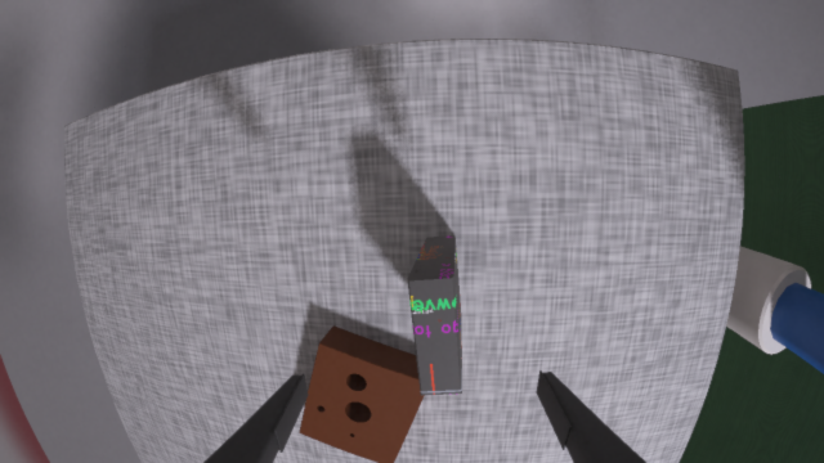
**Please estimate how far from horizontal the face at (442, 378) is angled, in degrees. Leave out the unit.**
0

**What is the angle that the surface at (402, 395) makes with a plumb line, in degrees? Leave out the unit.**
90

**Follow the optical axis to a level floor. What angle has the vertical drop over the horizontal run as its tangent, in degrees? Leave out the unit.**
78

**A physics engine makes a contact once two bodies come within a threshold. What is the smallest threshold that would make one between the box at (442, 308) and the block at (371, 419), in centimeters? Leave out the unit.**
3.6

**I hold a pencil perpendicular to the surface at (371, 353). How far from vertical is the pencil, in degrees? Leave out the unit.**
90

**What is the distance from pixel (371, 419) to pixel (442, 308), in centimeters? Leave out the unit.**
15.3

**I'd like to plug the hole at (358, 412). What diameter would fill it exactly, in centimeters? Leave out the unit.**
2.1

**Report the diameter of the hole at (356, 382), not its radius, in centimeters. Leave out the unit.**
1.6

